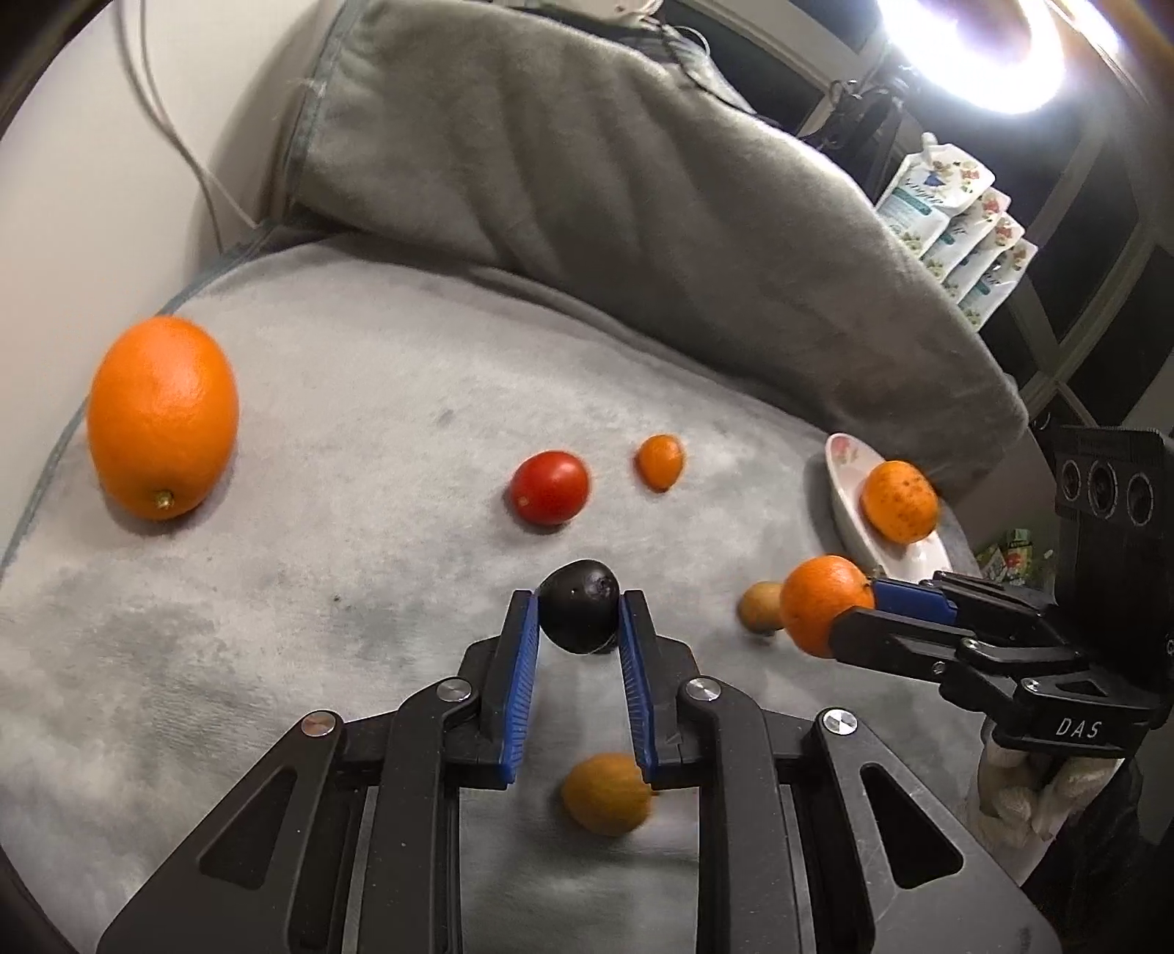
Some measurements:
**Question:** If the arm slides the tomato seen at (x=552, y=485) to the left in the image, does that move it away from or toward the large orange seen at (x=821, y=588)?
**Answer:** away from

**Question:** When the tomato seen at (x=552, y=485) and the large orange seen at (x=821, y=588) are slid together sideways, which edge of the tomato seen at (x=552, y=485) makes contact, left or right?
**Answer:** right

